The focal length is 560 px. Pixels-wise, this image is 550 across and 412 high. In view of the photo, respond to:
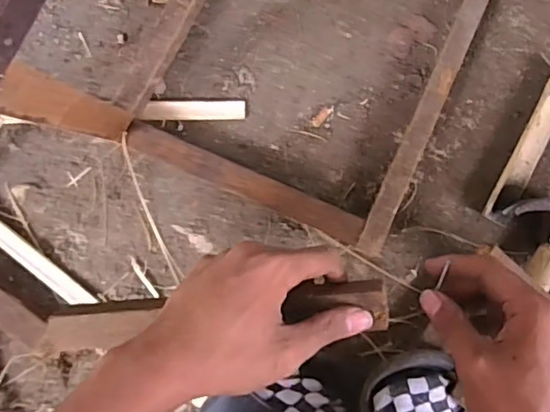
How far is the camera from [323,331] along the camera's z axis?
0.361 m

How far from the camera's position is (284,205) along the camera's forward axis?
538mm

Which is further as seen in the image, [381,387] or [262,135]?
[262,135]

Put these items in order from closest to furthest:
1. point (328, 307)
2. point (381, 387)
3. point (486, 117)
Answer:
1. point (328, 307)
2. point (381, 387)
3. point (486, 117)

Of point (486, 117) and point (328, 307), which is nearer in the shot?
point (328, 307)

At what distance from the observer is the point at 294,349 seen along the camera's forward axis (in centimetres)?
34.9

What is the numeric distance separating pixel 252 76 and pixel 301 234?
169 millimetres

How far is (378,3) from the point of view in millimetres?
559

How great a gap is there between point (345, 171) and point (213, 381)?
285 millimetres

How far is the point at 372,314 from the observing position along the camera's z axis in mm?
372

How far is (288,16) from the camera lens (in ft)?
1.882

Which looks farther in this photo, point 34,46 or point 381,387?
point 34,46

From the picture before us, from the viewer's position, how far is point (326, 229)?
1.755ft

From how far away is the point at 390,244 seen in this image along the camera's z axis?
0.562 meters

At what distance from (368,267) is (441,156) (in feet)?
0.446

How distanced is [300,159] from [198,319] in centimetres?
26.4

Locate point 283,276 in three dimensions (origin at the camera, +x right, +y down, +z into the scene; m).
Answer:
(0.007, 0.043, 0.355)

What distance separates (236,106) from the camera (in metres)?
0.572

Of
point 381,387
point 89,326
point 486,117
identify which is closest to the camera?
point 89,326

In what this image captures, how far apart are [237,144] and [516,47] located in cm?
31.2

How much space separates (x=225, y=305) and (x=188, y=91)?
30.0 cm

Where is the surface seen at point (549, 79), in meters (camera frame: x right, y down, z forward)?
(0.279, -0.128, 0.524)

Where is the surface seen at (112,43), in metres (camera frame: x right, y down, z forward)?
(-0.166, -0.170, 0.591)
